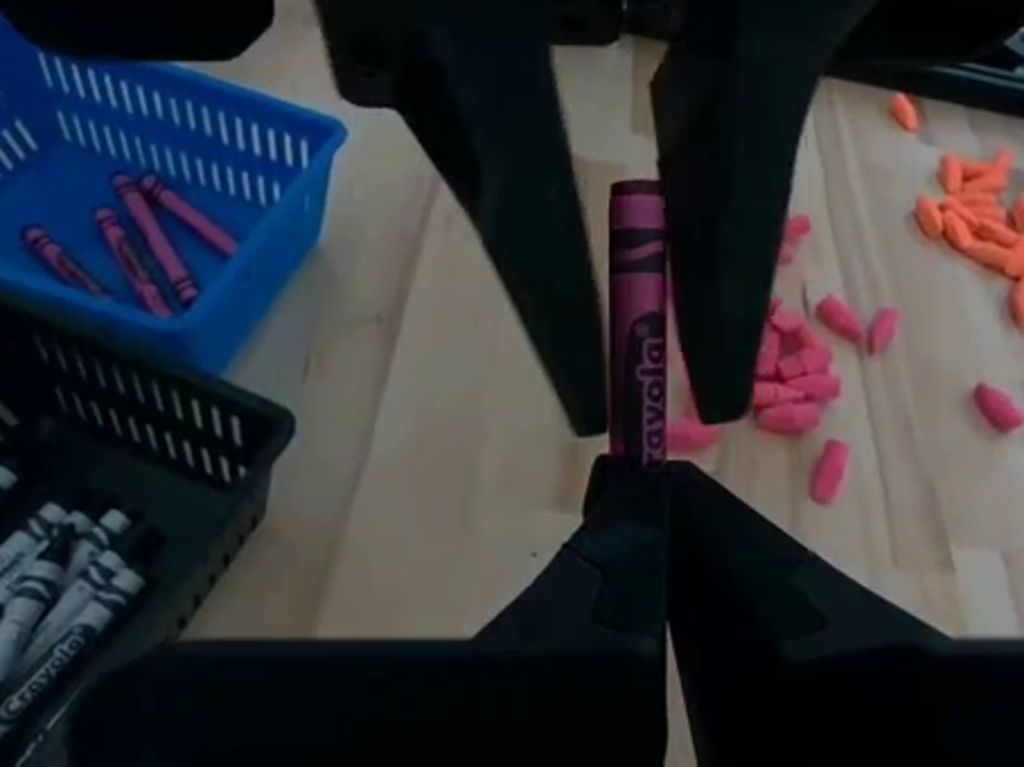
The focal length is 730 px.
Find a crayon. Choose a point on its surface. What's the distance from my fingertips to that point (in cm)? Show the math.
Where the fingertips would meet: at (668, 489), depth: about 10.9 cm
Crayon: at (639, 450), depth: about 10.7 cm
Forward = object depth - fingertip depth = 10.7 - 10.9 = -0.2 cm
Right of the fingertips: about -0.4 cm
Down from the fingertips: about -0.6 cm
Total distance = sqrt(forward^2 + right^2 + down^2) = sqrt((-0.2)^2 + (-0.4)^2 + (-0.6)^2) = 0.7 cm
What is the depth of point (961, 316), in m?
0.375
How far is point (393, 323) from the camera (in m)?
0.305
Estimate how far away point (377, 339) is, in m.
0.299
